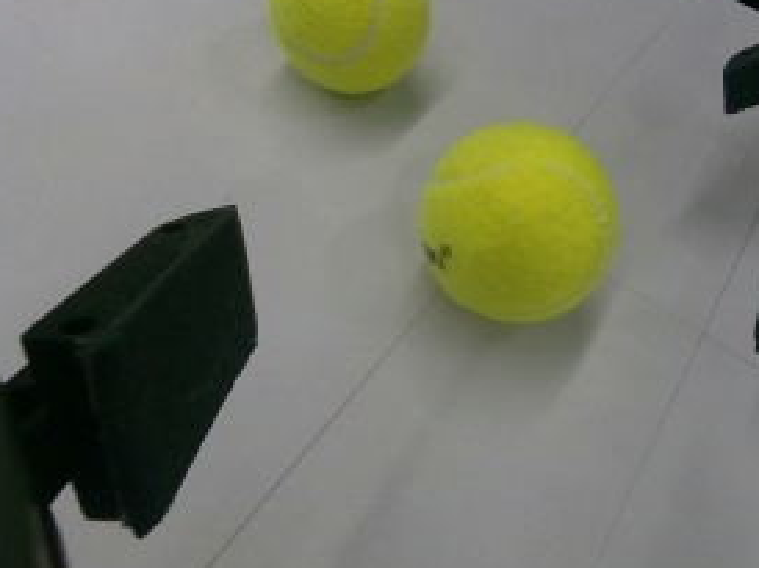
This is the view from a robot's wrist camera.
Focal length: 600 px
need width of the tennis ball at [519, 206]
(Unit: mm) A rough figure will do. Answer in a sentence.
The physical width of the tennis ball at [519, 206] comes out to 63 mm.
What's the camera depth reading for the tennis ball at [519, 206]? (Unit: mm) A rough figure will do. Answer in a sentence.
The tennis ball at [519, 206] sits 174 mm from the camera.
